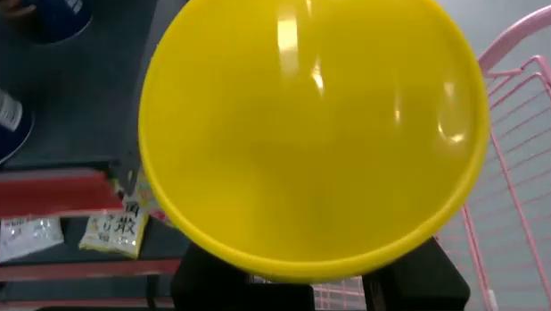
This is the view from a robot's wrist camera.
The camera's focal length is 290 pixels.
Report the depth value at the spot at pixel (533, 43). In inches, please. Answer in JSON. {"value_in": 59.1}
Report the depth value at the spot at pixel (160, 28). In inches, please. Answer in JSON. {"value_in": 11.2}
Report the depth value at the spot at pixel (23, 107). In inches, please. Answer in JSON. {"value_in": 8.6}
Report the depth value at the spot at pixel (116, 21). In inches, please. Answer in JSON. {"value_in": 11.1}
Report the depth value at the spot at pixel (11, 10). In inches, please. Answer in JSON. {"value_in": 9.7}
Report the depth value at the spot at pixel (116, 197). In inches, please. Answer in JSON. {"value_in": 8.4}
